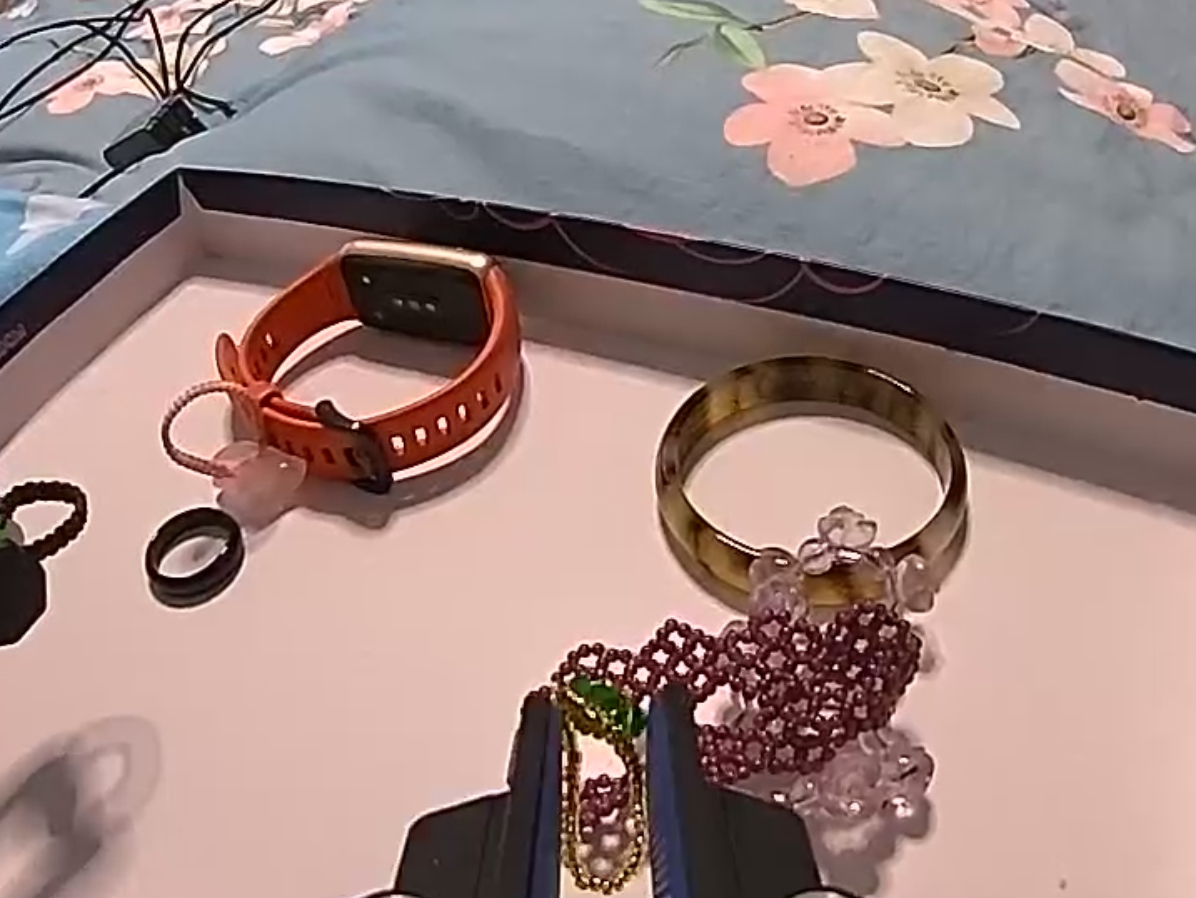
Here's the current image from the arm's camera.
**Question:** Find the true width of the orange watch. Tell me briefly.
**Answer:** Best guess: 0.06 m.

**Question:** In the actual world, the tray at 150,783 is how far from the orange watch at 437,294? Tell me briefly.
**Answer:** roughly 0.13 m

